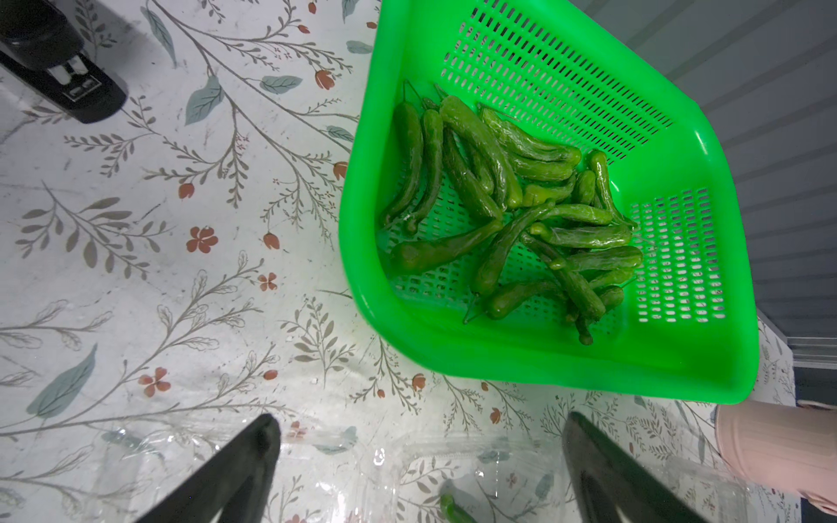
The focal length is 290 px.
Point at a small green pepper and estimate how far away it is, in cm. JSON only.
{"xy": [414, 256], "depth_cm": 21.6}
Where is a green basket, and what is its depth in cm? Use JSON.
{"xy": [524, 57], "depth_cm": 25.2}
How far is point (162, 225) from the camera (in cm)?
17.7
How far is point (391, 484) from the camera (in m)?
0.203
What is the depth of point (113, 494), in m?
0.148
